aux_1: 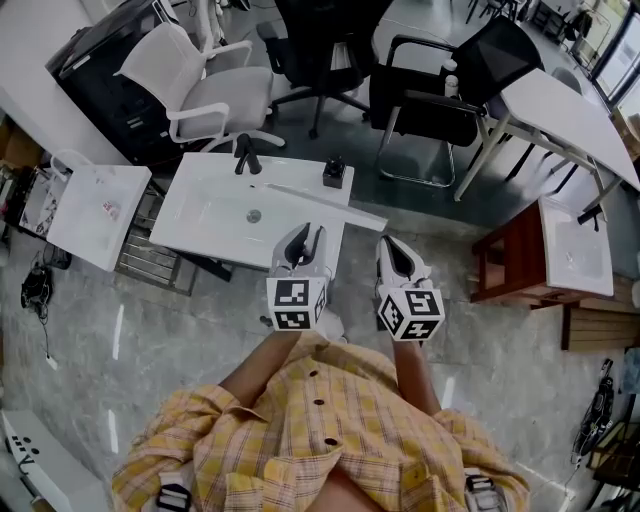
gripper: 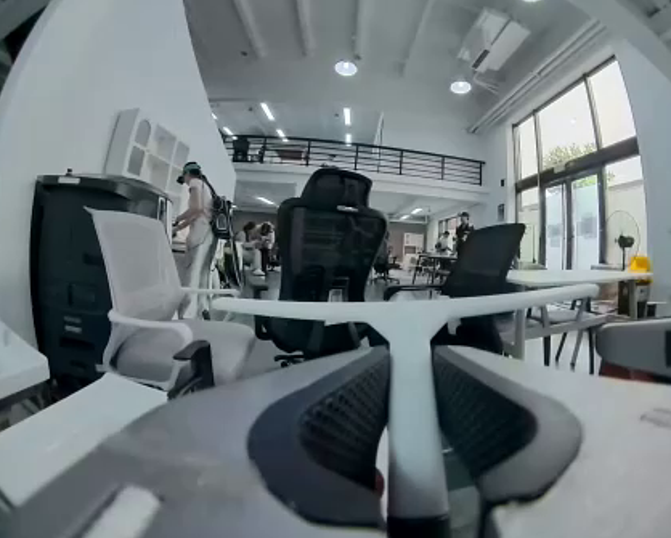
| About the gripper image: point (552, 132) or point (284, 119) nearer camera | Point (552, 132) |
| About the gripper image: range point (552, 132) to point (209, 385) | 19.4 feet |
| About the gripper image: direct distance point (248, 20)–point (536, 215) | 25.2 feet |
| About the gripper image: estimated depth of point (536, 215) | 12.5 feet |
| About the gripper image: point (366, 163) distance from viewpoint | 18.6 feet |
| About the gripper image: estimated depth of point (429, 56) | 12.8 feet |
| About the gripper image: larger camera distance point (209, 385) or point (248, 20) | Point (248, 20) |
